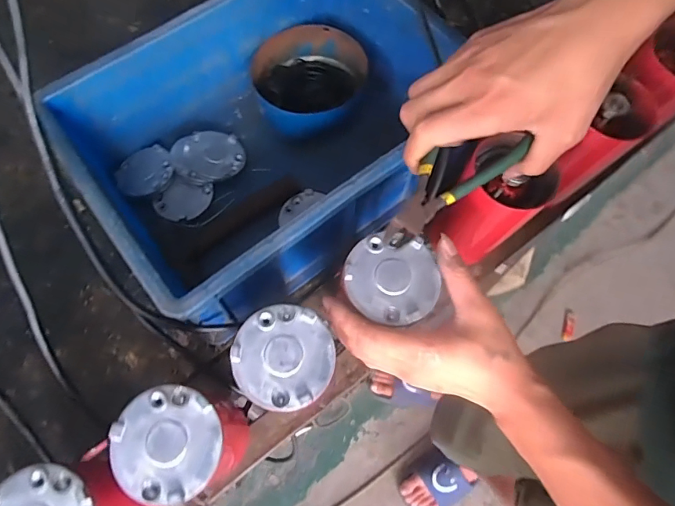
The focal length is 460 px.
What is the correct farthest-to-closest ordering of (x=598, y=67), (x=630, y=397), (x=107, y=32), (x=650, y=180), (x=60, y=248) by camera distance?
(x=650, y=180) > (x=107, y=32) > (x=60, y=248) > (x=630, y=397) > (x=598, y=67)

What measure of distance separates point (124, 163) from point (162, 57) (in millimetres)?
147

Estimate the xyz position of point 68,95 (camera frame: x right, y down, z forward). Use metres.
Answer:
(-0.280, -0.164, 0.462)

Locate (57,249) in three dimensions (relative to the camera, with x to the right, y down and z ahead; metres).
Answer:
(-0.354, -0.004, 0.561)

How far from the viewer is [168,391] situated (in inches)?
12.68

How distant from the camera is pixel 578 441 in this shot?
321 mm

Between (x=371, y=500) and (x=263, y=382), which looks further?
(x=371, y=500)

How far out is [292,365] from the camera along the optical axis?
334mm

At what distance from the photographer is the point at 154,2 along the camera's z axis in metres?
0.727

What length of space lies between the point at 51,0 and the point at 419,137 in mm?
739

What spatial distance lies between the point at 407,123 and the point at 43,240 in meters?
0.481

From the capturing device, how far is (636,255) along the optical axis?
1.499 m

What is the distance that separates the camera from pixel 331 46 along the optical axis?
0.627 metres

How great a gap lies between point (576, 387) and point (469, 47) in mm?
381

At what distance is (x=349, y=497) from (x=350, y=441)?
0.442ft

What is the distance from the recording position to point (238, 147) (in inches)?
22.89

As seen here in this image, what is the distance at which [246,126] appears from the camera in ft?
2.009

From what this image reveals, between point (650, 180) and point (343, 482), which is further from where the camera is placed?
point (650, 180)

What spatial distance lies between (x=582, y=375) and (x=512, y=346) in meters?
0.218

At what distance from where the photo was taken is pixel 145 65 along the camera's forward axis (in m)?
0.500

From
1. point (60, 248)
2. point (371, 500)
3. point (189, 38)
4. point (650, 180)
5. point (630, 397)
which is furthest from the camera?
point (650, 180)

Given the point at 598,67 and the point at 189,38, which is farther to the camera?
the point at 189,38

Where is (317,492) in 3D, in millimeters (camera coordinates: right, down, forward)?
(-55, 617, 1180)
